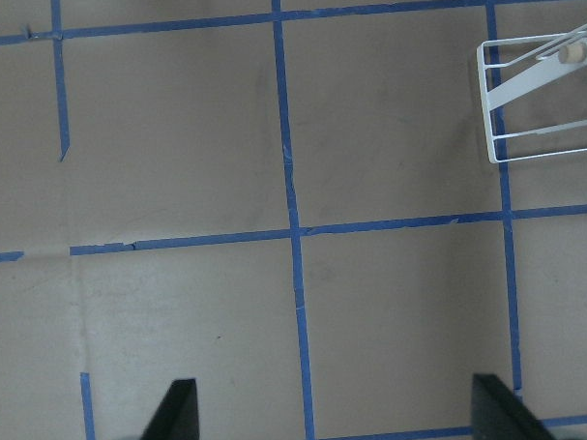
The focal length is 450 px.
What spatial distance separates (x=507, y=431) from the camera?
11.9 centimetres

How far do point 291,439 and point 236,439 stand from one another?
0.202 feet

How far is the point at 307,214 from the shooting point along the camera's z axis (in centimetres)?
49.5

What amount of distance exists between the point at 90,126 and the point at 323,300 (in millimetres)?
319

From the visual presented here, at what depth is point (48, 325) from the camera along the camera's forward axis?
1.635 feet

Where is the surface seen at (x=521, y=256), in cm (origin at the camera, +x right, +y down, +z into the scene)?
(25.3, 4.1, 49.6)

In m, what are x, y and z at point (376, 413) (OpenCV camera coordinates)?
(0.093, 0.216, 0.499)

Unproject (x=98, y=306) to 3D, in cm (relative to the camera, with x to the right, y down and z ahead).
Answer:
(-21.6, 9.5, 49.8)

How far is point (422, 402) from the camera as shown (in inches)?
19.66

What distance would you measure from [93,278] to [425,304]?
0.369 meters

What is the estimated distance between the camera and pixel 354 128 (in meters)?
0.493

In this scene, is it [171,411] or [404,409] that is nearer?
[171,411]

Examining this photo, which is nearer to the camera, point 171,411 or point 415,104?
point 171,411

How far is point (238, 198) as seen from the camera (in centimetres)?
49.5

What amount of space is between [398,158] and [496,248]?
148 mm

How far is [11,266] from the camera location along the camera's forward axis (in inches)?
19.57

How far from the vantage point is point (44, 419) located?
1.641 ft

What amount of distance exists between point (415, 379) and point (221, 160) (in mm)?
325

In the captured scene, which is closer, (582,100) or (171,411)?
(171,411)

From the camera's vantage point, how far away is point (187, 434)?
132 mm

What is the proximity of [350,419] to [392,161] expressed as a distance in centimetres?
29.1
